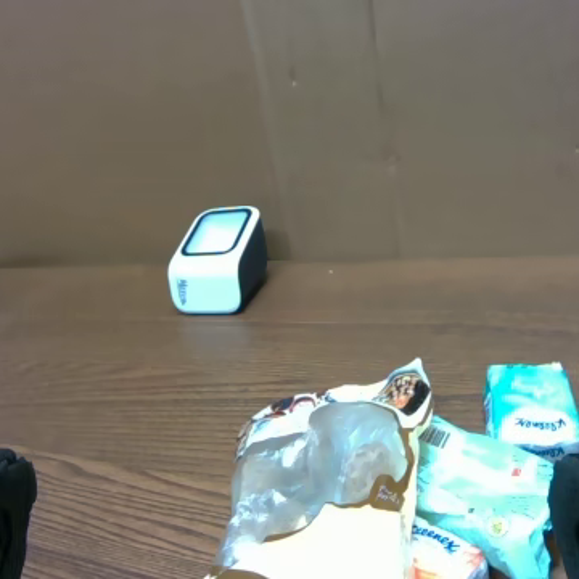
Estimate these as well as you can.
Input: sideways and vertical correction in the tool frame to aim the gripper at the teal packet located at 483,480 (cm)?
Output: right by 10.0 centimeters and down by 14.7 centimeters
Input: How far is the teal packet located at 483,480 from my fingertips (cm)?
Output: 23.1 centimeters
